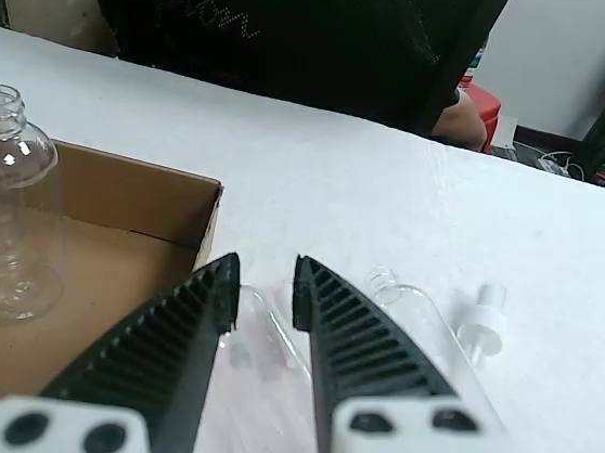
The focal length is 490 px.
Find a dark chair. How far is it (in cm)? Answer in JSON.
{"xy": [323, 20], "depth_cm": 54.1}
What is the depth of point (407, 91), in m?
0.620
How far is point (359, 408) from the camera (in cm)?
7.9
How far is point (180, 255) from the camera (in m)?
0.289
